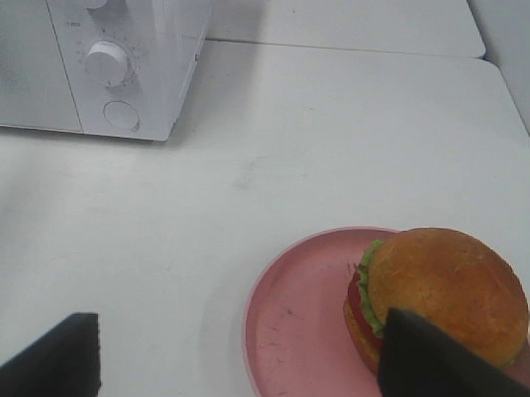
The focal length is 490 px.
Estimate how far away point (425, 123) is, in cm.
58.5
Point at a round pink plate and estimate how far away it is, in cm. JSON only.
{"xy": [300, 347], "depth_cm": 38.4}
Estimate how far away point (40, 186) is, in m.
0.50
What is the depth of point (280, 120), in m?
0.58
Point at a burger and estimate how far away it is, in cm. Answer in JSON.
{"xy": [444, 291], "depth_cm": 30.6}
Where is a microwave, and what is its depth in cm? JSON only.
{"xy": [73, 59], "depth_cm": 46.6}
